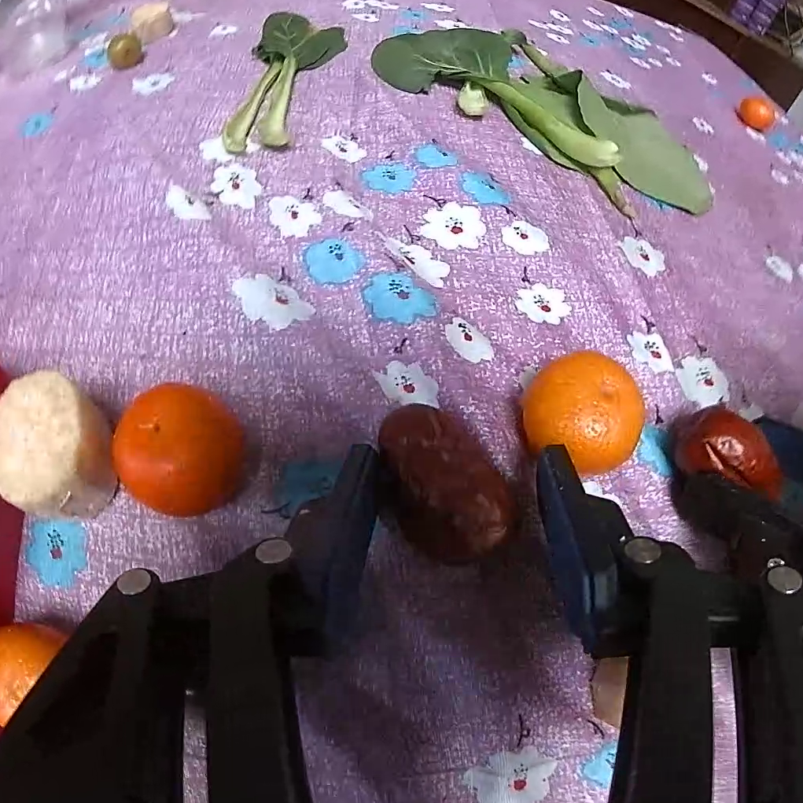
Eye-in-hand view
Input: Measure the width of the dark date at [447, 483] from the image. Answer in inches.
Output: My estimate is 1.2 in.
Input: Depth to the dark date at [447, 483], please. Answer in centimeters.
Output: Estimated at 11.0 cm.
